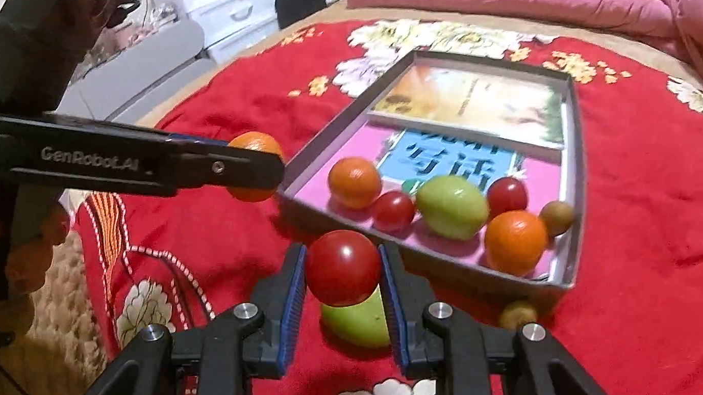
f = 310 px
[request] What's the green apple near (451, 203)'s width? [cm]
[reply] 4 centimeters
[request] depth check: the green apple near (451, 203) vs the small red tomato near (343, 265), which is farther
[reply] the green apple
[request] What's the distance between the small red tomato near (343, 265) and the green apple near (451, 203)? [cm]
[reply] 11 centimeters
